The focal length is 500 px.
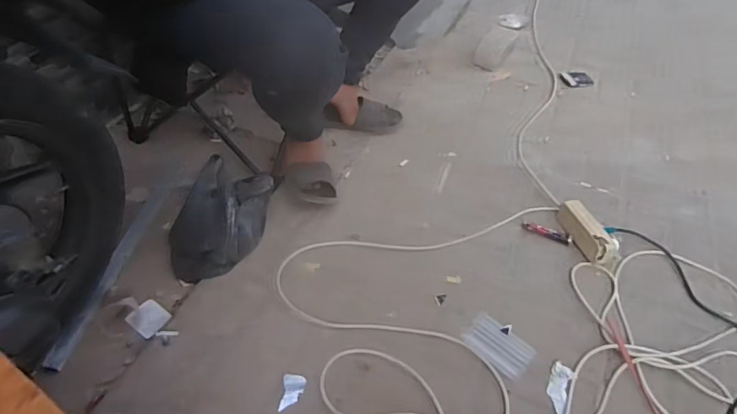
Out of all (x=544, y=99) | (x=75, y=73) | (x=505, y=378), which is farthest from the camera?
(x=544, y=99)

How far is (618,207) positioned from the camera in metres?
1.278

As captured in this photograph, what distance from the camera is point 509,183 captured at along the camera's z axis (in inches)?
50.28

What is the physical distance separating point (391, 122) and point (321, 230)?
405mm

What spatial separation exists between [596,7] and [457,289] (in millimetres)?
1800

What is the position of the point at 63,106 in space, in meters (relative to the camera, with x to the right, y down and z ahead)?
(-0.444, -0.146, 0.733)

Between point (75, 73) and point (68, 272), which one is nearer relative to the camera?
point (68, 272)

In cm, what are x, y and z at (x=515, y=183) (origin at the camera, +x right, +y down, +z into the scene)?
(37.5, -5.9, 127.7)

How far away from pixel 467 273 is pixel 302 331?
376 millimetres

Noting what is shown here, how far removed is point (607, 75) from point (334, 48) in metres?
1.293

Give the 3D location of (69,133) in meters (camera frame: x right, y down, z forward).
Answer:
(-0.449, -0.111, 0.756)

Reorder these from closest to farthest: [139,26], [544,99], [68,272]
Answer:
[68,272], [139,26], [544,99]

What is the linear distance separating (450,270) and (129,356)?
0.653 metres

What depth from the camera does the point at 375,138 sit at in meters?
1.379

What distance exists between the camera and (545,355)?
95.1 centimetres

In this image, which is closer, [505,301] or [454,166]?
[505,301]

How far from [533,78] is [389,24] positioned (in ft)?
2.177

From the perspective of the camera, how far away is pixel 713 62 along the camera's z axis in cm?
190.8

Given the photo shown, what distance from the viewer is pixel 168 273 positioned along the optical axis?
1.046 metres

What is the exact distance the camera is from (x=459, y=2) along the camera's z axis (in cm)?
209.5

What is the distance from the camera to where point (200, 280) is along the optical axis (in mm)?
1012

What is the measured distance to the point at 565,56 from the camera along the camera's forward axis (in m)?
1.839

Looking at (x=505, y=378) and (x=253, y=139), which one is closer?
(x=505, y=378)
